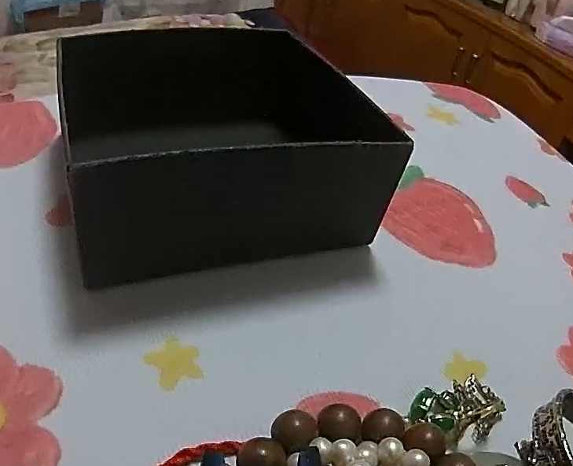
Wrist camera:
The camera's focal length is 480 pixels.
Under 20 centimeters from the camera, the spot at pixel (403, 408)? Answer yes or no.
Yes
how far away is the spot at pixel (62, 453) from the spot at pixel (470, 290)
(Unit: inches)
7.3 inches
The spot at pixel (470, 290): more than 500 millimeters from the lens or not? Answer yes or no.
No
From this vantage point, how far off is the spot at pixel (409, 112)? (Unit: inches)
14.0 inches
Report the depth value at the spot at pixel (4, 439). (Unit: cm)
12.0 centimeters
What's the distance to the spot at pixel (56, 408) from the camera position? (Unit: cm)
13.3 centimeters
